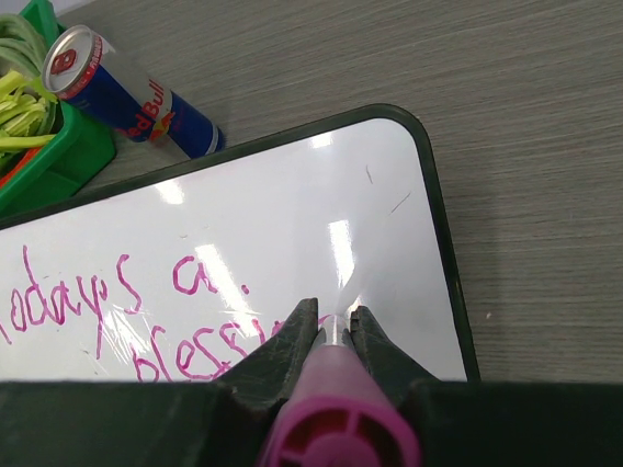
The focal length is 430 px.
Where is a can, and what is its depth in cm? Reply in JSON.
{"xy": [88, 73], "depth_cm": 27.7}
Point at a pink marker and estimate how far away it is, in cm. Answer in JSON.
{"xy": [338, 463], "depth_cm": 4.8}
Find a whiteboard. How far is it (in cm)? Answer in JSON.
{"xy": [158, 282], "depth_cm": 21.6}
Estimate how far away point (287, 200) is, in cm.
18.8
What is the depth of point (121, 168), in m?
0.450
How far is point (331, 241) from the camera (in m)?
0.190
